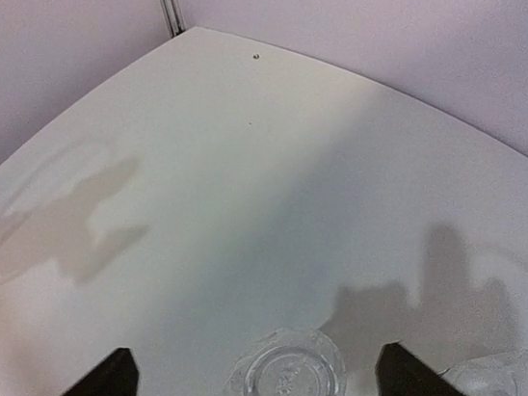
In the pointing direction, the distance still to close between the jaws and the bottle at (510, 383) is 57mm.
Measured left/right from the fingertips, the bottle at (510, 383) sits 249mm to the right.
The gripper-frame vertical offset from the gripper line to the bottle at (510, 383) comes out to 167mm down.
